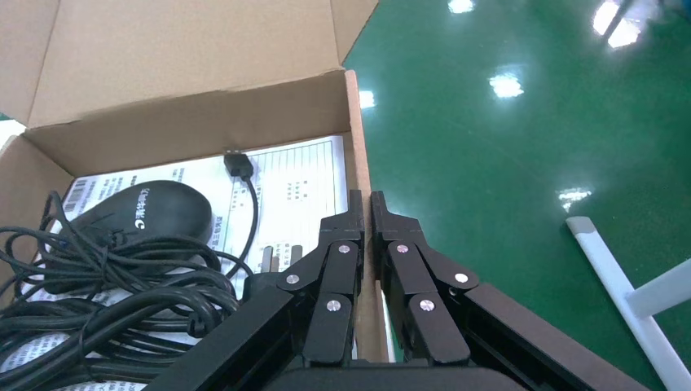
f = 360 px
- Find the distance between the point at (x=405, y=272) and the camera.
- The point at (x=405, y=272) sits about 100 millimeters away.
